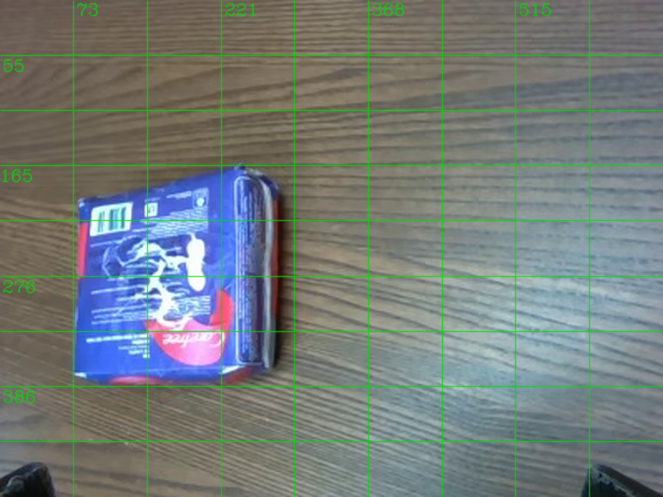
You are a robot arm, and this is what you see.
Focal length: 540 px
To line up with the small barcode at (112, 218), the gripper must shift left.
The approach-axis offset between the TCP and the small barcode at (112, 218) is 10 inches.
